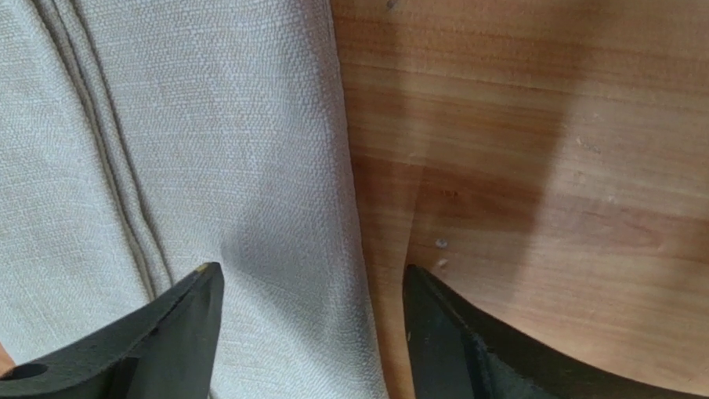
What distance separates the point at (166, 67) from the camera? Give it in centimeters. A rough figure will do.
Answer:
~13 centimeters.
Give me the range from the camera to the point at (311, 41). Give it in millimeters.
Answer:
~117 millimeters.
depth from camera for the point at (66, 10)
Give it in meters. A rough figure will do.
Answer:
~0.13 meters.
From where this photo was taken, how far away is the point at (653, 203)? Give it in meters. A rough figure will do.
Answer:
~0.13 meters.
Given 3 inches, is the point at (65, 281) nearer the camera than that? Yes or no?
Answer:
No.
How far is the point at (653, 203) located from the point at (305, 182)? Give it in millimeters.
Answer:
~85 millimeters.
